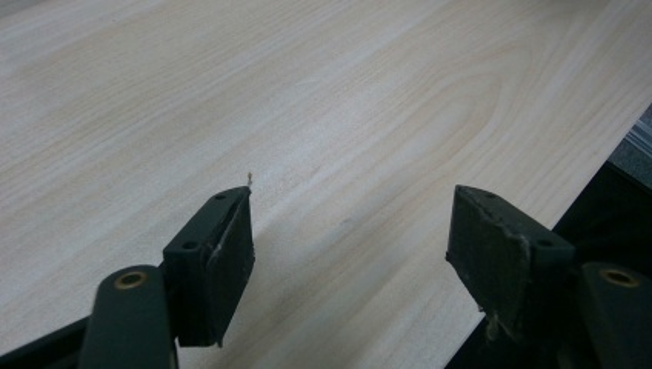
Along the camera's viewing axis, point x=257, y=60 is 148 millimeters out.
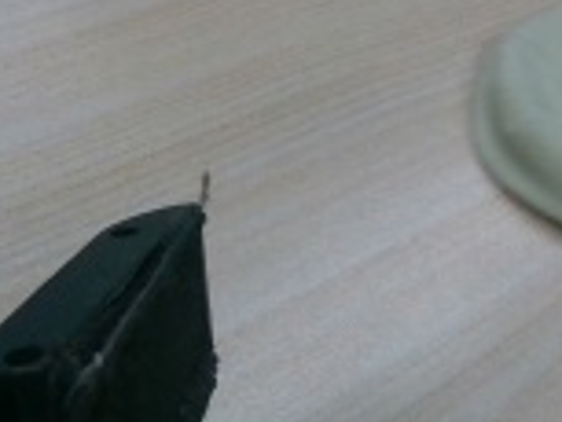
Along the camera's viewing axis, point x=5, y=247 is 151 millimeters out.
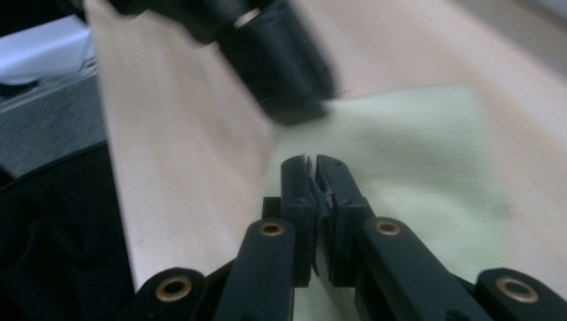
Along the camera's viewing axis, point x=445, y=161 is 108 millimeters out.
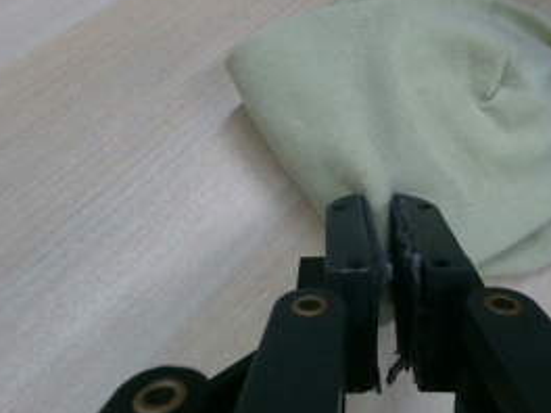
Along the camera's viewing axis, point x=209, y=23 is 140 millimeters out.
